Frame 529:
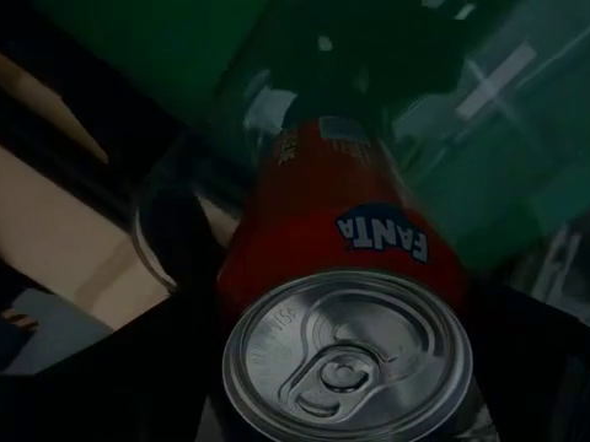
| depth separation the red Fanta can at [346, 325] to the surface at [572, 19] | 10.5 cm |
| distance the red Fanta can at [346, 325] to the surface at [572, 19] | 19.8 cm |
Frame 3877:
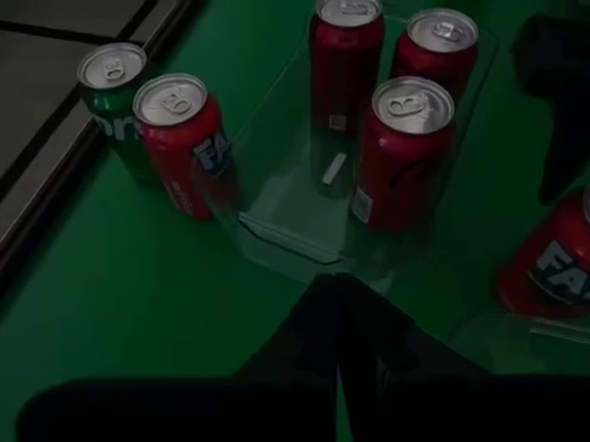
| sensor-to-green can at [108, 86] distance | 30.4 cm |
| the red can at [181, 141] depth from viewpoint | 29.1 cm |
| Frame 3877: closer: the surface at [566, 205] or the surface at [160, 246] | the surface at [566, 205] |
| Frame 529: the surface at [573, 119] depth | 21.1 cm |
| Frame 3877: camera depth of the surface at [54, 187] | 39.5 cm |
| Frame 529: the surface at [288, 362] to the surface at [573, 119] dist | 21.2 cm |
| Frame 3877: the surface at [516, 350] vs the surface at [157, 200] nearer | the surface at [516, 350] |
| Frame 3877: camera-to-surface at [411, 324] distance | 7.5 cm |
